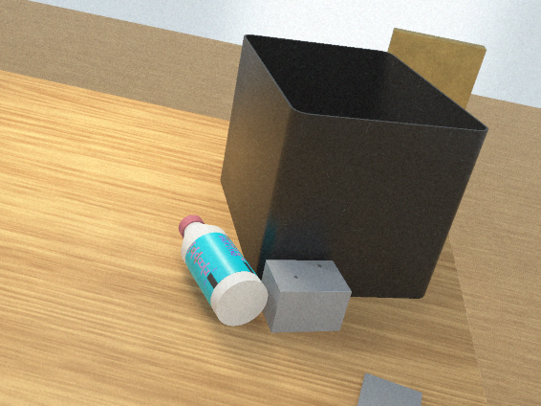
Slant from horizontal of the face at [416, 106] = 90 degrees
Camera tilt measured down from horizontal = 27 degrees
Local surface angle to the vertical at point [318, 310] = 0 degrees
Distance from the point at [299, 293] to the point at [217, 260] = 88 millimeters
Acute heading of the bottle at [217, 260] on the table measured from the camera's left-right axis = 63 degrees
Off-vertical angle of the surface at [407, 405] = 90 degrees
